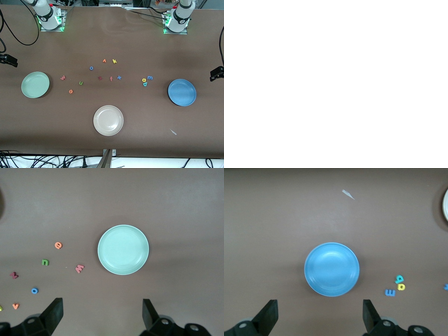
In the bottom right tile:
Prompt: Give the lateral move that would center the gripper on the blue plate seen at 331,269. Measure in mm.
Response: right 17 millimetres

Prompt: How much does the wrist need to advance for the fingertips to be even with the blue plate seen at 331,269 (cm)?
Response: 37.0 centimetres

